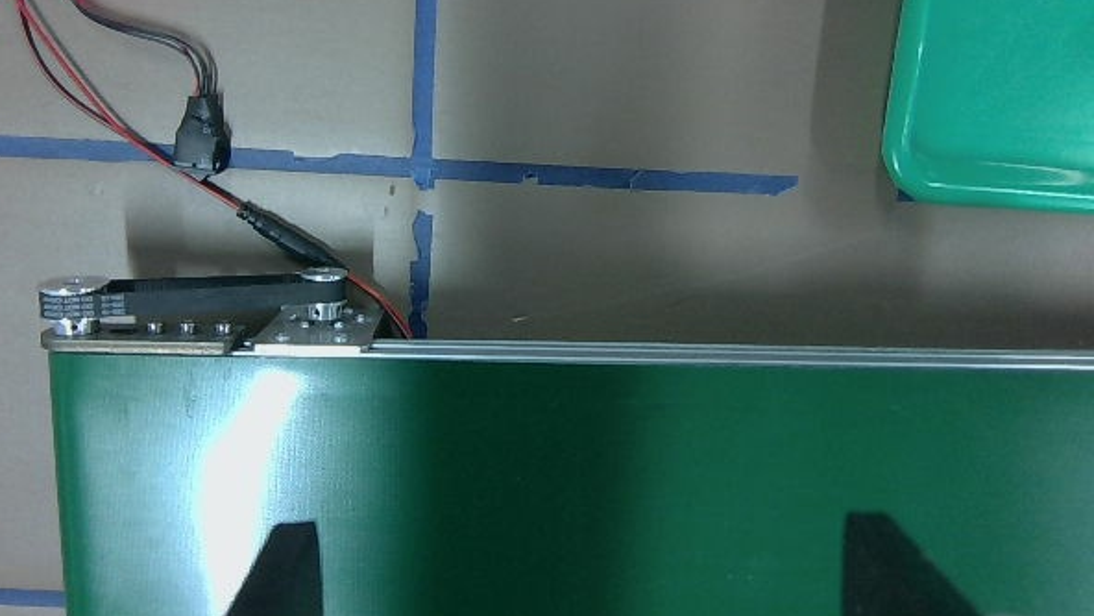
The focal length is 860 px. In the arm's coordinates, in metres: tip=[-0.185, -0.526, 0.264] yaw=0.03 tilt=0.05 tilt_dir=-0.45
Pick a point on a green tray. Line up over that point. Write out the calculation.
Green tray: pixel (989, 124)
Spot straight below the gripper: (514, 271)
Gap right in the picture ~ 0.236 m
Gap up in the picture ~ 0.068 m
Picture right, in the arm's axes = (cos(yaw), sin(yaw)) = (cos(0.03), sin(0.03)) = (1.000, 0.030)
Picture up, in the arm's axes = (-sin(yaw), cos(yaw)) = (-0.030, 1.000)
Move = gap right * picture right + gap up * picture up = 0.236 * (1.000, 0.030) + 0.068 * (-0.030, 1.000) = (0.234, 0.075) m
Goal = tip + move = (-0.185, -0.526) + (0.234, 0.075) = (0.049, -0.451) m
Length of the move = sqrt(0.234**2 + 0.075**2) = 0.246 m
Lined up before the move (within 0.02 m)? 0.246 >= 0.02, so no
